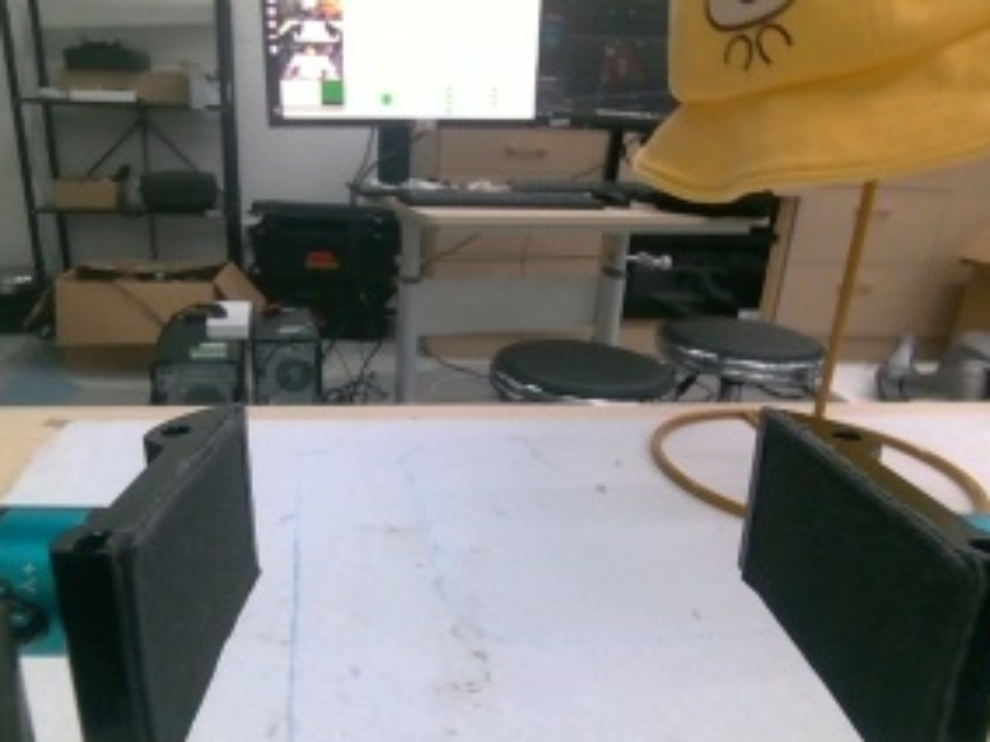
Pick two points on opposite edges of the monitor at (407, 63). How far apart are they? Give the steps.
Physical size ≈ 59.5 cm
Edges: (267, 63), (536, 63)
Apparent size = 536 − 267 = 269 px
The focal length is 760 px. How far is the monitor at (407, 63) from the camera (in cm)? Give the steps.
Distance from the camera = focal length × physical size ÷ apparent size = 760 × 59.5 ÷ 269 = 168.1 cm
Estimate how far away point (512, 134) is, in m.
2.48
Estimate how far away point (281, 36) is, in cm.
152.9
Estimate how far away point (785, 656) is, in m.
0.25
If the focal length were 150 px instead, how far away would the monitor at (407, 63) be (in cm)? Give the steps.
Distance from the camera = focal length × physical size ÷ apparent size = 150 × 59.5 ÷ 269 = 33.2 cm
